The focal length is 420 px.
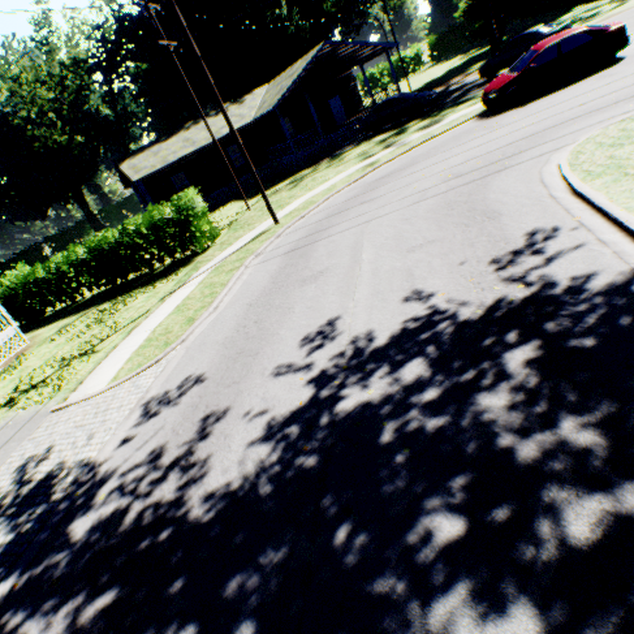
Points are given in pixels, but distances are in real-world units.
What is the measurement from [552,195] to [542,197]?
0.19 metres

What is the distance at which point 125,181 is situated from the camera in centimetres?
3747

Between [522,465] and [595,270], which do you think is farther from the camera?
[595,270]

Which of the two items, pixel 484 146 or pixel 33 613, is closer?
pixel 33 613

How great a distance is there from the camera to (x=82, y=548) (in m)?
5.42

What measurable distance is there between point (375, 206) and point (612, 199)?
697 cm

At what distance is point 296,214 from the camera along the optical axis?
678 inches

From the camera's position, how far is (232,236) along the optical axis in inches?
750

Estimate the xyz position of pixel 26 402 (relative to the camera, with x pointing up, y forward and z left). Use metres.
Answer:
(-2.50, 11.46, 8.49)

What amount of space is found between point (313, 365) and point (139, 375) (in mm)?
4934

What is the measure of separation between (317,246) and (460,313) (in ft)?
21.7

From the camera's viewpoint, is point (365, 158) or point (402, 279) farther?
point (365, 158)

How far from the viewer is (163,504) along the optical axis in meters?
5.55

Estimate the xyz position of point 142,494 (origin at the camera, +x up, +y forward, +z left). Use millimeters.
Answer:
(-2568, 5902, 2552)

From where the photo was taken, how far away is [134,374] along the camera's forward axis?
9689 millimetres

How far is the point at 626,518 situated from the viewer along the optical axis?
3.47 metres

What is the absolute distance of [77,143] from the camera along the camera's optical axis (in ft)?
147

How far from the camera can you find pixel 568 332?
5408mm

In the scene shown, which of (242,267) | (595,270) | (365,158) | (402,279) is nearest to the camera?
(595,270)

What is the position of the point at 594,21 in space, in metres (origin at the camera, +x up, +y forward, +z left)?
(19.75, 29.18, -18.30)

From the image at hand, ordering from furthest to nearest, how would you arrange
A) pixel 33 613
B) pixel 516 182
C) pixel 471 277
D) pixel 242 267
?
1. pixel 242 267
2. pixel 516 182
3. pixel 471 277
4. pixel 33 613

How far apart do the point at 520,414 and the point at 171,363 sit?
7.39 meters

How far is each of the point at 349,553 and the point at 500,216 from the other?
24.6 ft
